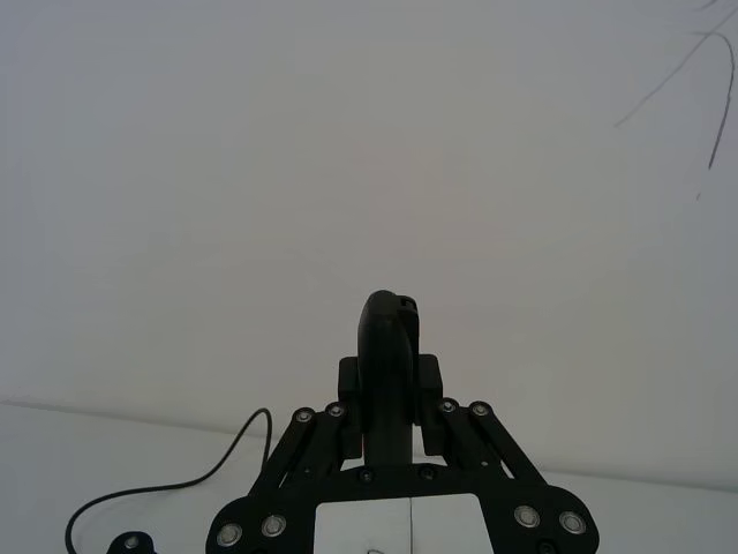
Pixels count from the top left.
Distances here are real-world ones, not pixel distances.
Input: Please compute the straight-line distance between pixel (x=247, y=364) and pixel (x=158, y=20). Tell me briefly.
Output: Roughly 374mm.
Input: What depth does the camera see pixel (x=562, y=36) at? Tell me briefly.
Output: It's about 367mm away.
Input: What's the camera depth reading for pixel (x=250, y=463)? Tell me briefly.
Output: 527mm or so.
Input: Is it the case that pixel (x=622, y=195) is closer to the camera than pixel (x=98, y=410)? (yes/no)
Output: yes
